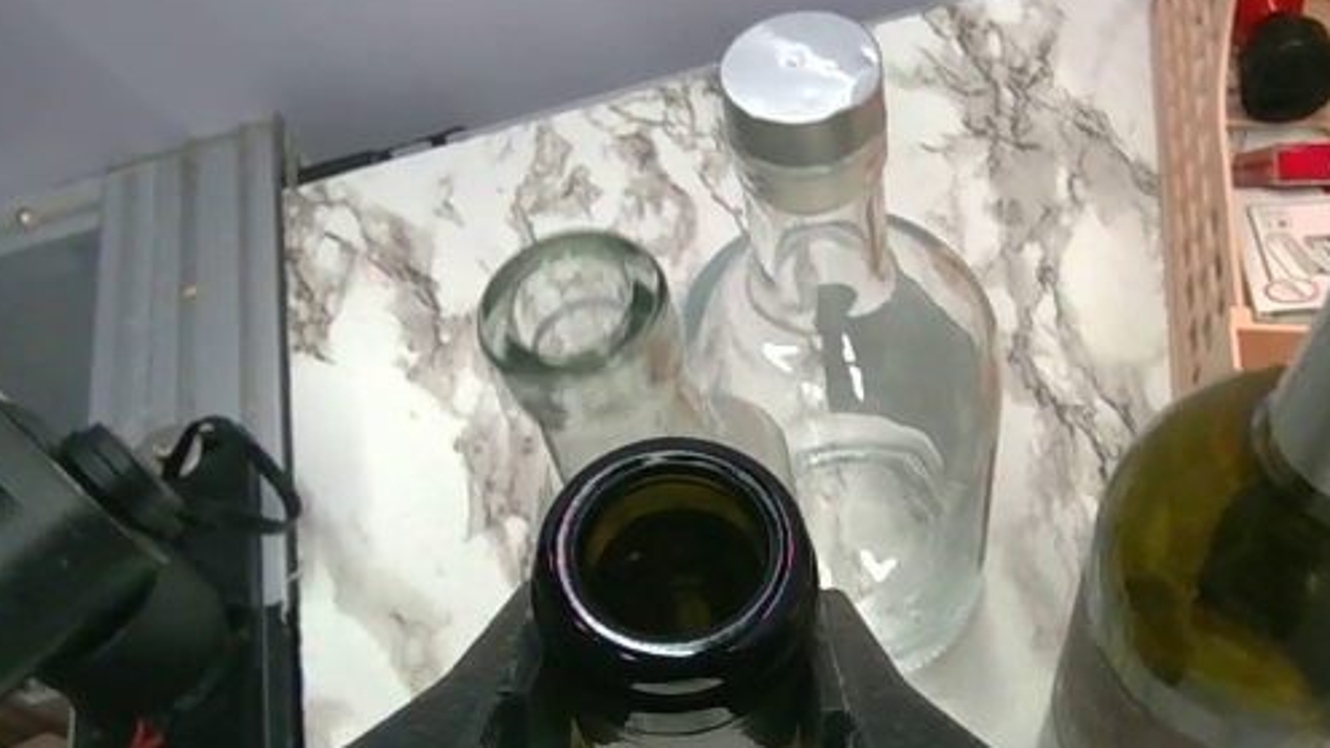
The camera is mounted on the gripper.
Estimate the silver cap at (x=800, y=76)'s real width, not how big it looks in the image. 31 millimeters
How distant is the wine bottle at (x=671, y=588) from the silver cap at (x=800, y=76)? 132 millimeters
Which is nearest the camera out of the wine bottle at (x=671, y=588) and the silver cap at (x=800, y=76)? the wine bottle
